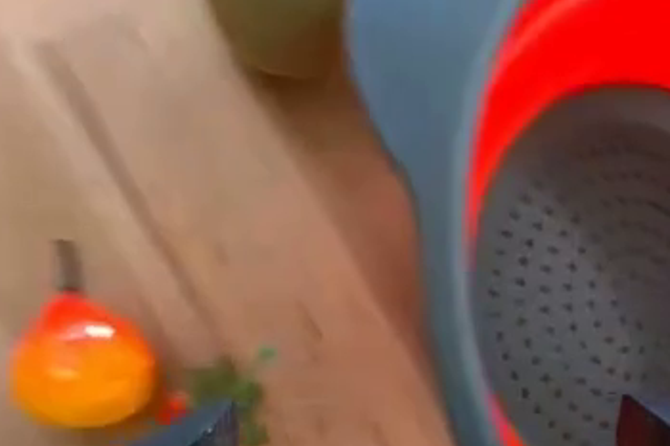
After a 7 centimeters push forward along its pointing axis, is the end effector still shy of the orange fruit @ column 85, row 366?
No
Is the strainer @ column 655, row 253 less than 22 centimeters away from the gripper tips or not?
Yes
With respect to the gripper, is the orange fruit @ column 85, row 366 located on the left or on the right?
Left
